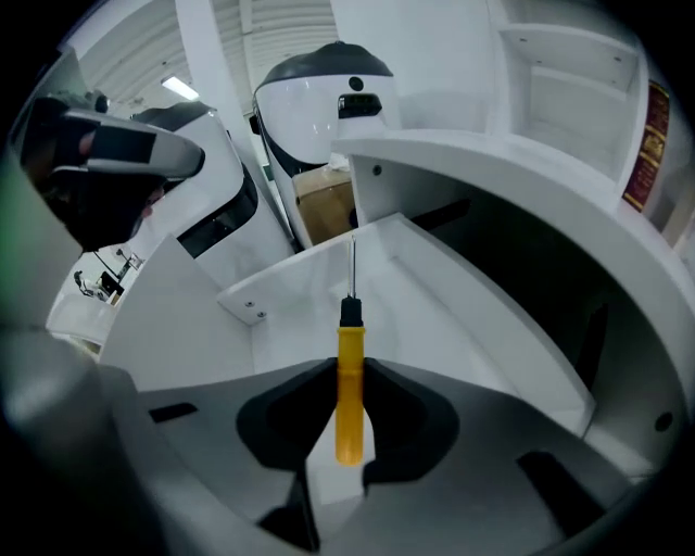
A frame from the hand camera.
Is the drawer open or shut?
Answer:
The drawer is open.
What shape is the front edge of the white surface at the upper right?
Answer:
It looks curved, like an arc.
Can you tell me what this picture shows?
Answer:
A wide-angle view shows a gripper holding a yellow-handled screwdriver over an open white drawer, with white and dark-gray machines in the background.
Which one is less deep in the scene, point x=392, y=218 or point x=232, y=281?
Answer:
Point x=392, y=218
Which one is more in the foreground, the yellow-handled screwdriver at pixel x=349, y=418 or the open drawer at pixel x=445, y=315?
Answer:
The yellow-handled screwdriver
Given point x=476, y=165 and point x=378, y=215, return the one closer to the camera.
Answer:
Point x=476, y=165
